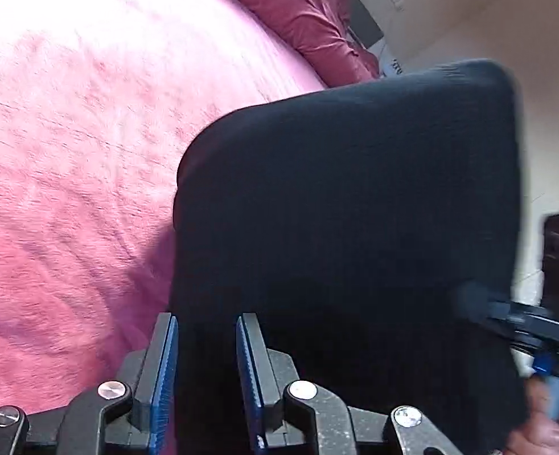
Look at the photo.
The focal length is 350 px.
I want to know how far the spot at <116, 303> is from the camera. (Unit: inches) Number only.
7.7
I want to know how far the spot at <60, 161> is from the camera. (Unit: inches) Number only.
8.0
I want to know how far the spot at <147, 389> is from the camera. (Unit: inches) Number only.
3.0
I want to know how far the spot at <108, 427> is from the camera. (Unit: inches) Number only.
2.5
I want to know how far the spot at <124, 230> is from the camera. (Unit: inches) Number only.
8.7
